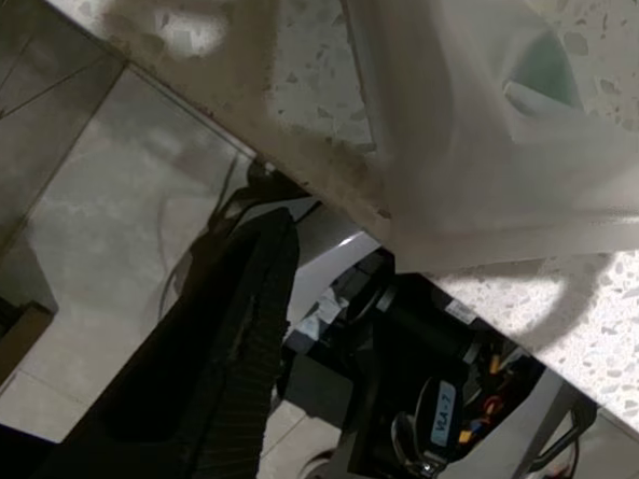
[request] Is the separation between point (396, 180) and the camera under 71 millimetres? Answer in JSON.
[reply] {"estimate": false}
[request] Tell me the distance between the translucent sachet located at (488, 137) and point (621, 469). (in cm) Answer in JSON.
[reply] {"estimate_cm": 145.0}
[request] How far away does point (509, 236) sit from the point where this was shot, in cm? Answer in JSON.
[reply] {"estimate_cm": 14.3}
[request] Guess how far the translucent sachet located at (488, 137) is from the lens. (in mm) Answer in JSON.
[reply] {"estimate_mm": 131}
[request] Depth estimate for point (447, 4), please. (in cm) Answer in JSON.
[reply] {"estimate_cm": 12.2}
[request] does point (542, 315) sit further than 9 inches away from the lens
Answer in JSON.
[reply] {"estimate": false}
